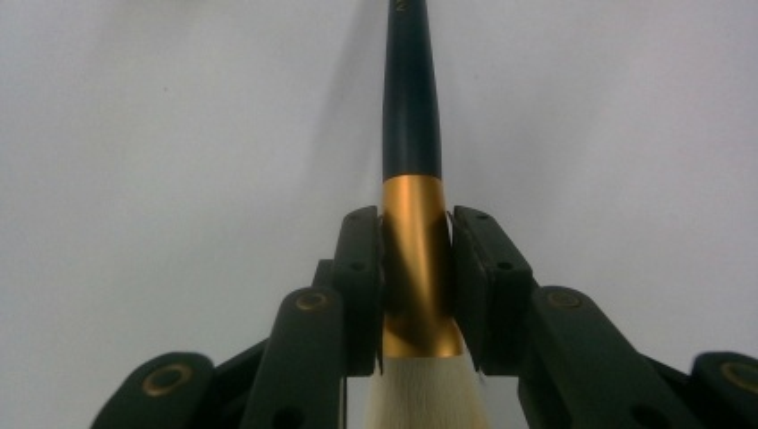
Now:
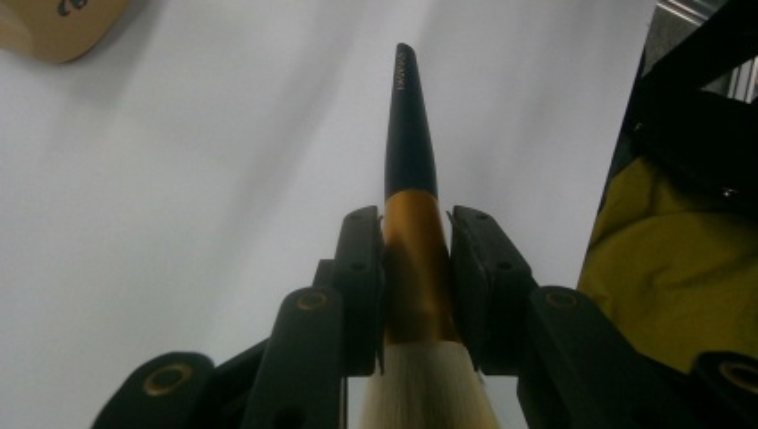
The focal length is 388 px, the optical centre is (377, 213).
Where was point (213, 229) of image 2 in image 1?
[314, 203]
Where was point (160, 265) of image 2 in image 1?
[231, 241]
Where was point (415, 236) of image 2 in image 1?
moved
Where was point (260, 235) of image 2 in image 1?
hidden
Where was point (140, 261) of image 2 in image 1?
[204, 230]
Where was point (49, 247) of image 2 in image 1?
[82, 185]
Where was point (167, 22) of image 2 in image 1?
out of view
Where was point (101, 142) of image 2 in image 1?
[177, 43]
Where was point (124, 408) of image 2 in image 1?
on the gripper
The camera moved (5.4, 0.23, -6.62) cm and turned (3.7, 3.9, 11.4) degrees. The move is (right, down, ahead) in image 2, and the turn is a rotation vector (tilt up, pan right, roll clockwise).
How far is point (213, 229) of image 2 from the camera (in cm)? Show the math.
Match in image 1: (314, 203)
Lens distortion: small
Corrected for the turn = (314, 203) rotated by (-3.7, -3.9, -11.4) degrees = (288, 243)
Parallax in x = 288 − 213 = 75 px
Pixels from centre = 288 − 377 = -89 px
Depth = (focal length × move right − pixels from centre × move ahead) / parallax = (388 × 5.4 − (-89) × (-6.62)) / 75 = (2095.2 − 589.18) / 75 = 1506.02 / 75 = 20.1 cm
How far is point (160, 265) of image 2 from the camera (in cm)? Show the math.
Match in image 1: (231, 241)
Lens distortion: small
Corrected for the turn = (231, 241) rotated by (-3.7, -3.9, -11.4) degrees = (210, 299)
Parallax in x = 210 − 160 = 50 px
Pixels from centre = 210 − 377 = -167 px
Depth = (focal length × move right − pixels from centre × move ahead) / parallax = (388 × 5.4 − (-167) × (-6.62)) / 50 = (2095.2 − 1105.54) / 50 = 989.66 / 50 = 19.8 cm
